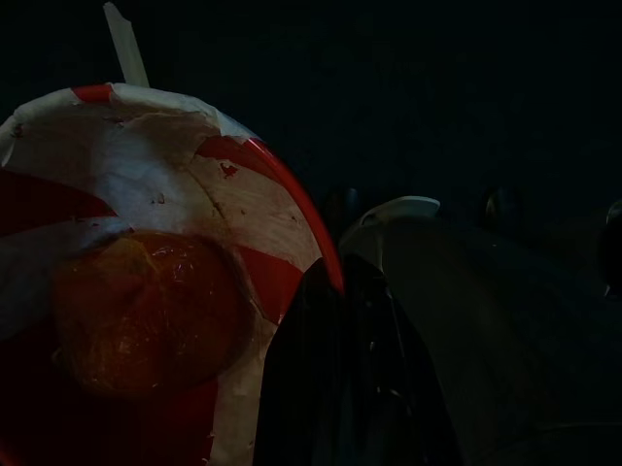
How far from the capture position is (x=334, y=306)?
78mm

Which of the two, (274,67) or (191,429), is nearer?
(191,429)

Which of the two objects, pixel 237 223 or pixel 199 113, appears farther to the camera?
pixel 237 223

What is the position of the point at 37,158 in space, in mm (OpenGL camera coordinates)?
(-73, 20, -103)

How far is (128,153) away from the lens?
0.116 metres

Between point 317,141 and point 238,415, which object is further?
point 317,141

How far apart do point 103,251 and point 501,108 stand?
57.8cm

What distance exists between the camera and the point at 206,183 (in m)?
0.131

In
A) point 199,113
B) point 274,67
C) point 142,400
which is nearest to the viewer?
point 199,113

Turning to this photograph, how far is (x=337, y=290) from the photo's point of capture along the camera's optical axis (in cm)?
8.1

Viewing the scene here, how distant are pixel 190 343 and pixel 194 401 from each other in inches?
1.27

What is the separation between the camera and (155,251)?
126 millimetres

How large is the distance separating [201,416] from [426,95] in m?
0.521

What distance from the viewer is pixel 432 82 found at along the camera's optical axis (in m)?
0.548

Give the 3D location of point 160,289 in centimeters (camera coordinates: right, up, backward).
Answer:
(-4.8, -1.8, -12.3)

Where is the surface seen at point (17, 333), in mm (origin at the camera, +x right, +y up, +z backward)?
(-100, -34, -131)

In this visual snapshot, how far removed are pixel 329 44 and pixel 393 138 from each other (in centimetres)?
15.3

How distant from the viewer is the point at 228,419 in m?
0.141

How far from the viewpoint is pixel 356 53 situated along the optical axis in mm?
537

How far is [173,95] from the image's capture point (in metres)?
0.079

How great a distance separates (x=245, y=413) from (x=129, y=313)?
0.180 ft

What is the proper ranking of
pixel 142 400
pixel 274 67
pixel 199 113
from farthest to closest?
pixel 274 67 → pixel 142 400 → pixel 199 113

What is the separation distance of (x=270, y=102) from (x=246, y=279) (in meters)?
0.432
